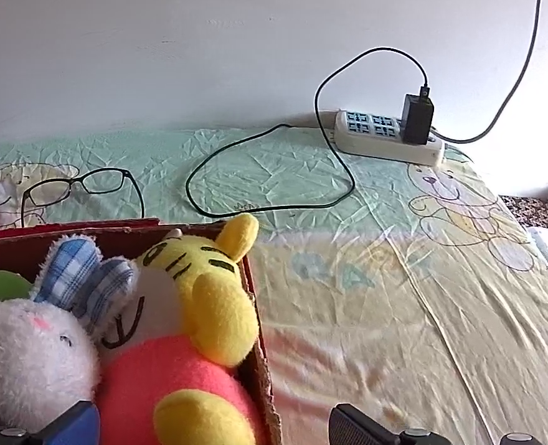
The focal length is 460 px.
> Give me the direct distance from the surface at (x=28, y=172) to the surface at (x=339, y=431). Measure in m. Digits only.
0.587
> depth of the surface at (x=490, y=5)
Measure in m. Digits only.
0.652
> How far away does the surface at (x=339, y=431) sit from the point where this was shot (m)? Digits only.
0.124
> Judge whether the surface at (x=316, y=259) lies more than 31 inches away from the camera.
Nope.
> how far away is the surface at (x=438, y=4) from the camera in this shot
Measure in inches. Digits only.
25.4
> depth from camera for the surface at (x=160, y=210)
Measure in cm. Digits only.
52.7
